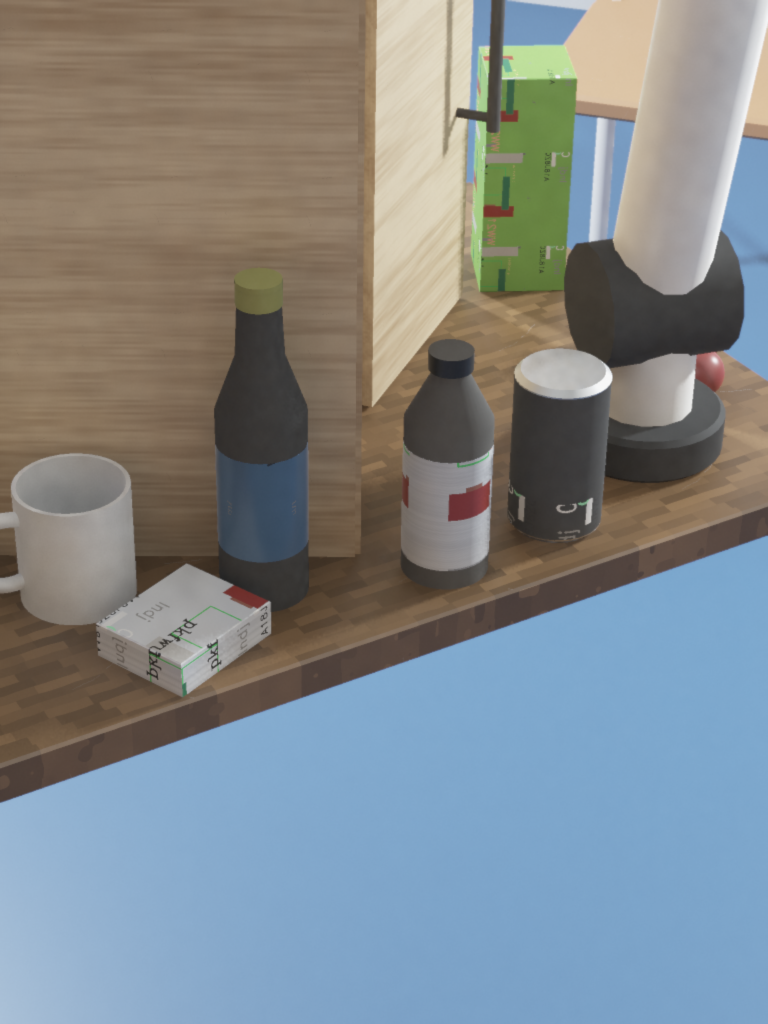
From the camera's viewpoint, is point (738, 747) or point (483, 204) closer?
point (483, 204)

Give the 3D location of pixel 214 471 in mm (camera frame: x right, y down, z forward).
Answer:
(-114, -27, 1496)

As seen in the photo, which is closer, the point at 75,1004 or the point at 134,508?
the point at 134,508

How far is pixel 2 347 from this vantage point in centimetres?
144.3

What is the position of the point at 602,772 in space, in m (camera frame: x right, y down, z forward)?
(0.249, 0.297, 2.546)

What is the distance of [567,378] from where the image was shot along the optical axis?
1500 millimetres

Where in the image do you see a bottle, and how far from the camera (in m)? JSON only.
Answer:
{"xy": [447, 473], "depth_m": 1.453}

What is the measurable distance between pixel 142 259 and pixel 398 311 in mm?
344

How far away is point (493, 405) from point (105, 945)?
0.873 metres

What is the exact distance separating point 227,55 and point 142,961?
3.950ft

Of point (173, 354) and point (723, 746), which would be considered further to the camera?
point (723, 746)

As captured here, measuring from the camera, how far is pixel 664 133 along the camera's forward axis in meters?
1.471

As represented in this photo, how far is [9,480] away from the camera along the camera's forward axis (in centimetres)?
149.8

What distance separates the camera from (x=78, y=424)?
4.840ft

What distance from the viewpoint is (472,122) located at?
4.133 meters

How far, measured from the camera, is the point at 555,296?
1868mm

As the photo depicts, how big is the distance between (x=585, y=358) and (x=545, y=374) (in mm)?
37

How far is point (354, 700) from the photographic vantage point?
2.653m
